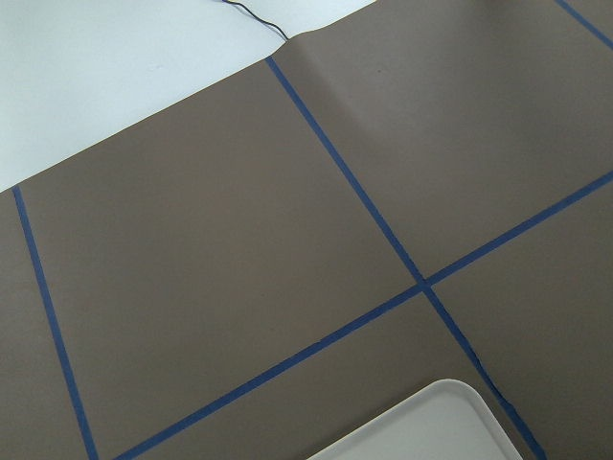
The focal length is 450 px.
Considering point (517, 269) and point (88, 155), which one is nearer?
point (517, 269)

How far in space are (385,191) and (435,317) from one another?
0.163 metres

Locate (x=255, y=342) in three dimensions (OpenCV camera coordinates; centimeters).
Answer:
(-5.8, 12.3, 49.7)

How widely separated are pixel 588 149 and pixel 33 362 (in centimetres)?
70.7

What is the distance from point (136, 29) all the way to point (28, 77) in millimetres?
224

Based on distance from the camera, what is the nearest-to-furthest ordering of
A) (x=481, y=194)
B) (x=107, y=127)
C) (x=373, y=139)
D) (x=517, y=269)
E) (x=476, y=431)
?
1. (x=476, y=431)
2. (x=517, y=269)
3. (x=481, y=194)
4. (x=373, y=139)
5. (x=107, y=127)

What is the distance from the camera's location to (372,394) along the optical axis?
0.462m

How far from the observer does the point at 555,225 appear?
1.660 ft

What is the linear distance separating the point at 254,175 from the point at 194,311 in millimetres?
188

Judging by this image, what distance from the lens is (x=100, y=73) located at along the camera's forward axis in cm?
82.6

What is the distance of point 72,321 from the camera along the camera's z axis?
1.751 feet

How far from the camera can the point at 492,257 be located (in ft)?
1.643

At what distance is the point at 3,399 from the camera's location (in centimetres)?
50.8

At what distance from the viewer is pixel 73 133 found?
775mm

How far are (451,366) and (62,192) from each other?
1.772ft

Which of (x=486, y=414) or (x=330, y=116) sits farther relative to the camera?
(x=330, y=116)

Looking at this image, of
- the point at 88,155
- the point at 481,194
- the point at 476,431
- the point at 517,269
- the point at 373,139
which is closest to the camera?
the point at 476,431

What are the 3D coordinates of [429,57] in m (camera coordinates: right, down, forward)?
(0.170, -0.242, 0.617)

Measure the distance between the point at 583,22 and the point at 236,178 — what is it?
52.2 centimetres

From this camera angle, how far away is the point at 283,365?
0.484m

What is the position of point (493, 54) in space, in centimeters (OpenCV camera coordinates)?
(25.4, -24.3, 60.6)

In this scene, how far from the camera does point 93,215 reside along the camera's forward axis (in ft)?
1.925

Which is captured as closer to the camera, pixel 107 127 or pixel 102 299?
pixel 102 299
